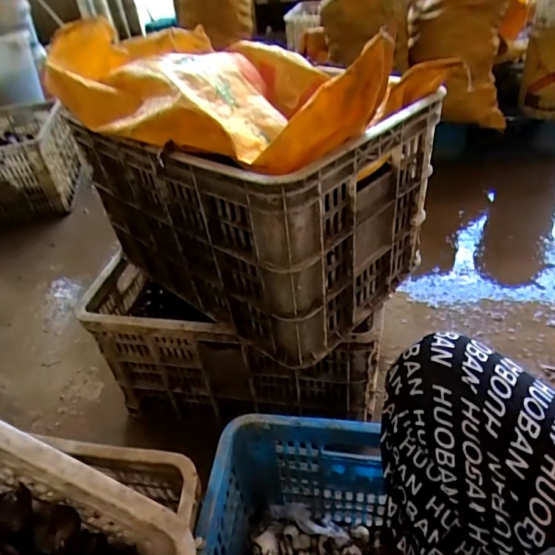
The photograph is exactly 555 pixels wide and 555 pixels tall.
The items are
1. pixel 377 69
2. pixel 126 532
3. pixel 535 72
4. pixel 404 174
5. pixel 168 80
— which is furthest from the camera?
pixel 535 72

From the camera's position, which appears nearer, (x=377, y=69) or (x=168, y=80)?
(x=377, y=69)

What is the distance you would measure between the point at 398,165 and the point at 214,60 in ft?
0.96

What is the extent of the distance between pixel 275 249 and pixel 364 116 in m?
0.17

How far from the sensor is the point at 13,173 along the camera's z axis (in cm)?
169.3

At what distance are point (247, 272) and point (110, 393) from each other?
1.887 feet

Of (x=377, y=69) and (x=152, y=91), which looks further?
(x=152, y=91)

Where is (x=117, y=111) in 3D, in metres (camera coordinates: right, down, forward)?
(-0.231, -0.239, 0.634)

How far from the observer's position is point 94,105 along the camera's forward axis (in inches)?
25.33

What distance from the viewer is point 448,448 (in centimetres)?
41.5

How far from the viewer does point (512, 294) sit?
1.03 m

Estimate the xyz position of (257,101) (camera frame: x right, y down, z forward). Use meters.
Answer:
(-0.029, -0.250, 0.626)

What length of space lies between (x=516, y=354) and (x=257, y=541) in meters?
0.64

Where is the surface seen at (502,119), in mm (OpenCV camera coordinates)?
(674, -473, 1320)

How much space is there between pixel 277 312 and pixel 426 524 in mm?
283

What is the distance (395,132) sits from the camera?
52.8 centimetres

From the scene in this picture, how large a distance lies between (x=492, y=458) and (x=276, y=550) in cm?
40.4

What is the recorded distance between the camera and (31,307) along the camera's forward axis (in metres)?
1.25

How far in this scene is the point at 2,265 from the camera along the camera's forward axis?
170.4cm

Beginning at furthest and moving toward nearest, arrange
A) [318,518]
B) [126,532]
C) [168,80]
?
[318,518], [168,80], [126,532]

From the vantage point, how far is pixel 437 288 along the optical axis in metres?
1.09

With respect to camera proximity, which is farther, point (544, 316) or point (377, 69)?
point (544, 316)

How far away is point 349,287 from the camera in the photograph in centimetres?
61.5
